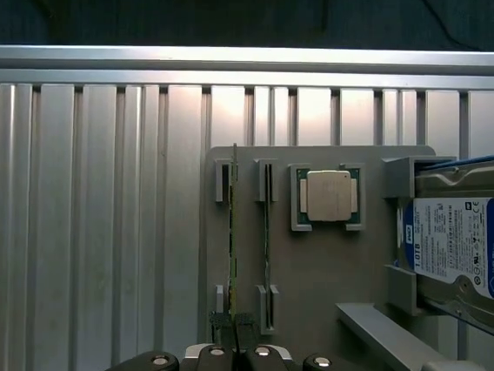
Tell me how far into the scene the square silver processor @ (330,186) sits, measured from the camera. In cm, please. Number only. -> 29.3
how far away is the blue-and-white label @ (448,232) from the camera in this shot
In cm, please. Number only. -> 23.3
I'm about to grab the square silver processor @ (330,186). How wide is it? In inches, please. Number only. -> 1.5
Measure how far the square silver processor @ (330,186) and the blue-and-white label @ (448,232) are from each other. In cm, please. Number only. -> 9.2
